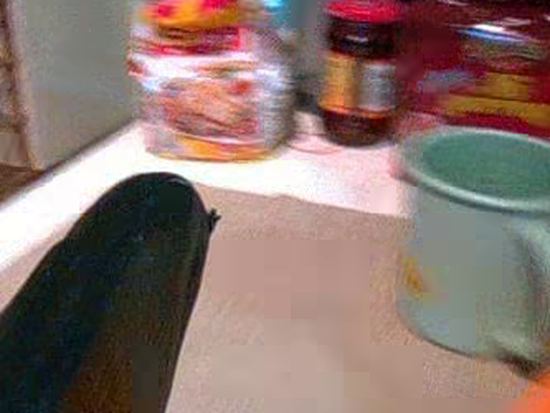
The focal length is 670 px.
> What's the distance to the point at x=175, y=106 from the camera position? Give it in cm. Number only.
46.7
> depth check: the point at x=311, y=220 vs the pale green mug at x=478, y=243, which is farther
point at x=311, y=220
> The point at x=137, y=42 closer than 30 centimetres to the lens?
no
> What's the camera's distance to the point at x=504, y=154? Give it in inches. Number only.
12.4
